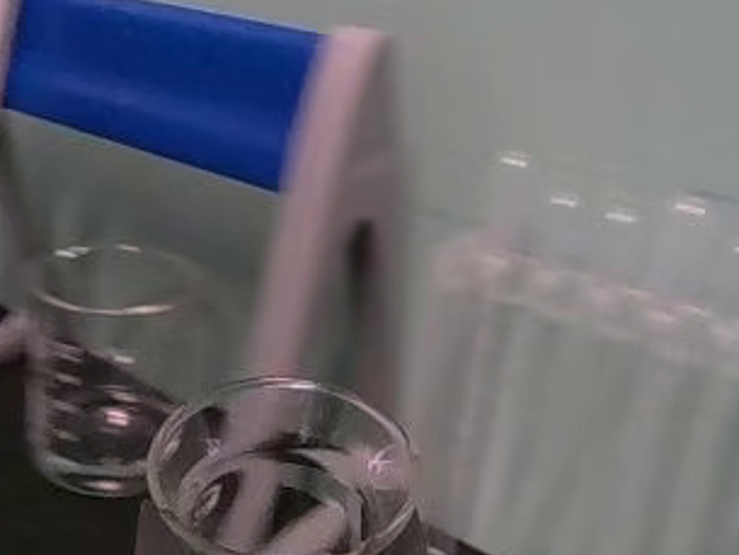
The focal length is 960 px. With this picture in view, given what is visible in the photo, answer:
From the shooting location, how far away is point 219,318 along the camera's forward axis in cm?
59.5

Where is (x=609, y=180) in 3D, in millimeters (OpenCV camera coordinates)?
(104, -43, 439)

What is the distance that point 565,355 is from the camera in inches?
18.28

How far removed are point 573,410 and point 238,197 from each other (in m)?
0.221

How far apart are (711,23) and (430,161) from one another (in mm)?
143

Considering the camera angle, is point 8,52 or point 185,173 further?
point 185,173

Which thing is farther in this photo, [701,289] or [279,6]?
[279,6]

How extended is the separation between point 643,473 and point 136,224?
334 mm

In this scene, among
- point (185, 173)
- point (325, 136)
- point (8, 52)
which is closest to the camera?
point (325, 136)

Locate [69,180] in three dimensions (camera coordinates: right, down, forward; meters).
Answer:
(-0.205, -0.066, 0.630)

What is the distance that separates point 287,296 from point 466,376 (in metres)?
0.104

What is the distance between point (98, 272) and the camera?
1.784 ft

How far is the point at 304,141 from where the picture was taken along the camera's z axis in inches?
15.15

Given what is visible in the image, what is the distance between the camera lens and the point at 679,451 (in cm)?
45.6

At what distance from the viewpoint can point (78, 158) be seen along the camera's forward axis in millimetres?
619

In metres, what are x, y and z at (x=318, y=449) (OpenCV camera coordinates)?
(-0.009, 0.030, 0.167)

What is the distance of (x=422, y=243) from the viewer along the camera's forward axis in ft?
1.642

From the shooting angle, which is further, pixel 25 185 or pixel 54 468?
pixel 25 185

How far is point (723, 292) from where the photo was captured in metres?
0.382

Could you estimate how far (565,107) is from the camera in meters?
0.439

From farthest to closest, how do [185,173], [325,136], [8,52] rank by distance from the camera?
1. [185,173]
2. [8,52]
3. [325,136]

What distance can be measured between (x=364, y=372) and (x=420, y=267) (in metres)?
0.061

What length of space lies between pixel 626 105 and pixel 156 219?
30.2 centimetres
